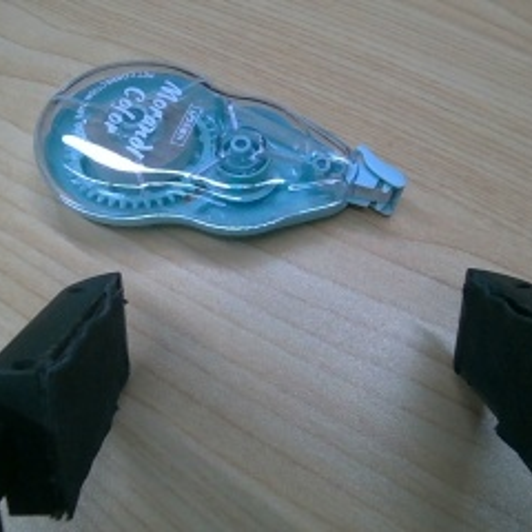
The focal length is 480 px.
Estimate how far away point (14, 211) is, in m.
0.13
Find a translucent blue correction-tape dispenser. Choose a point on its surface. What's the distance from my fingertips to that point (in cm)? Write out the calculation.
Where the fingertips would meet: pixel (287, 293), depth ≈ 11.2 cm
Translucent blue correction-tape dispenser: pixel (209, 167), depth ≈ 11.7 cm
Ahead = object depth − fingertip depth = 11.7 − 11.2 = 0.5 cm
Right of the fingertips ≈ -1.9 cm
Down from the fingertips ≈ -3.0 cm
Total distance = √(ahead² + right² + down²) = √(0.5² + (-1.9)² + (-3.0)²) = 3.6 cm
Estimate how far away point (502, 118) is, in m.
0.14
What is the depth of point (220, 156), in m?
0.12
